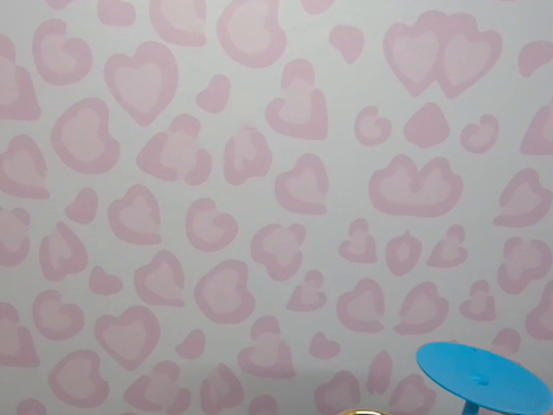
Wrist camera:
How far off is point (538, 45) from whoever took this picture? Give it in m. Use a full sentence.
Point (538, 45) sits 0.608 m from the camera.

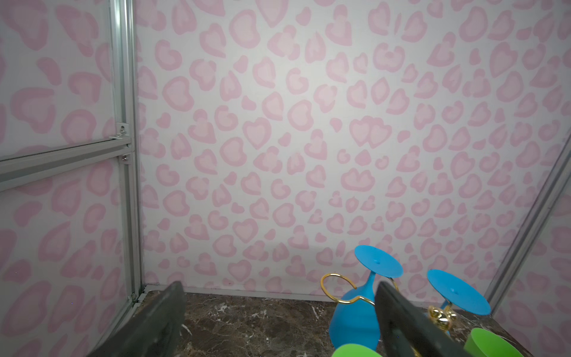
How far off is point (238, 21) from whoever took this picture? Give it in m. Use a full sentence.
Point (238, 21) sits 0.449 m from the camera.

